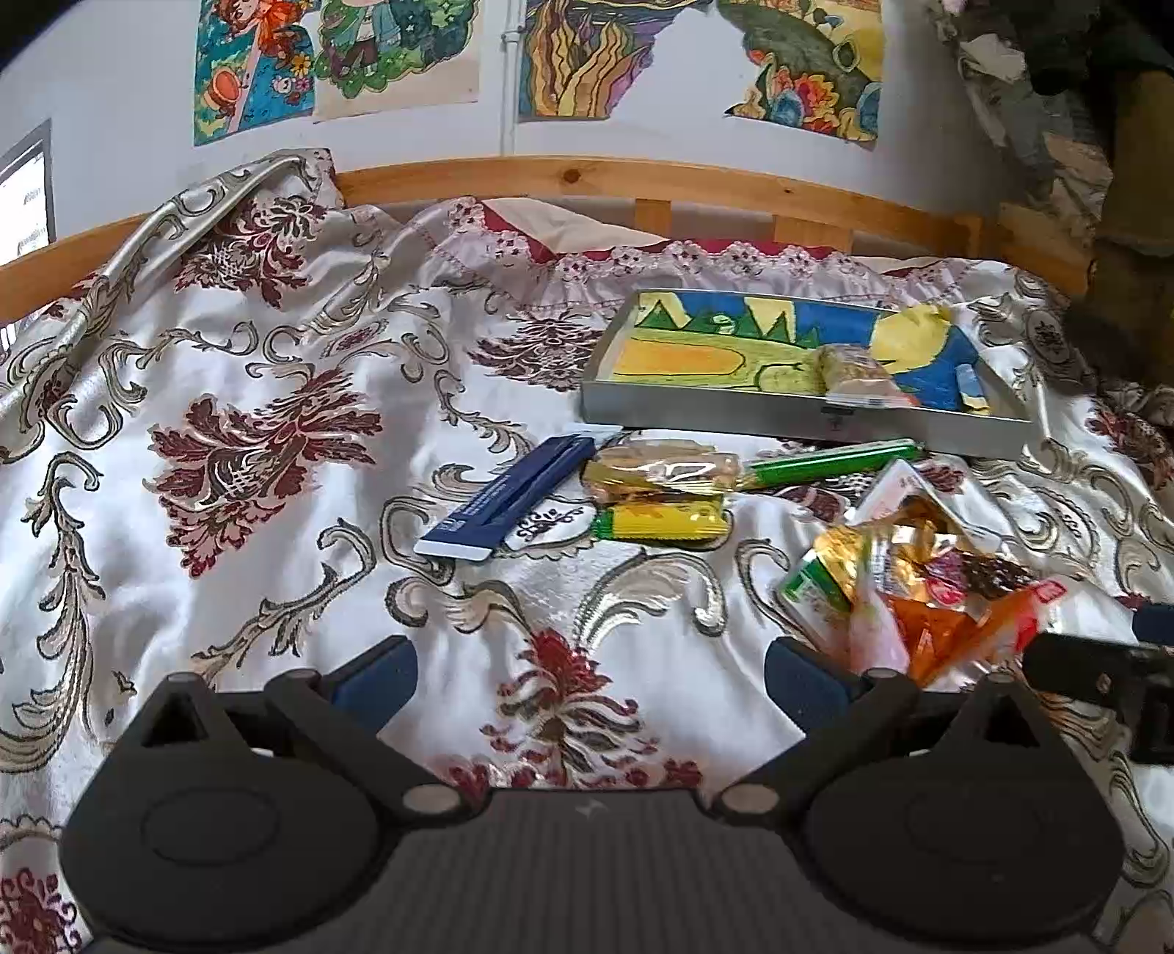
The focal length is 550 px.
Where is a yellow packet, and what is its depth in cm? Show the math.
Pixel: (625, 521)
Opposite edges: (592, 524), (724, 519)
Size in pixels = √((724 - 592)² + (524 - 519)²) = 132 px
Real size ≈ 6.1 cm
Distance from the camera = focal length · real size / size in pixels = 550 · 6.1 / 132 = 25.4 cm
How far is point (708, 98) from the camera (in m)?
0.59
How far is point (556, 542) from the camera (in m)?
0.25
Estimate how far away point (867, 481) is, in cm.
30.3
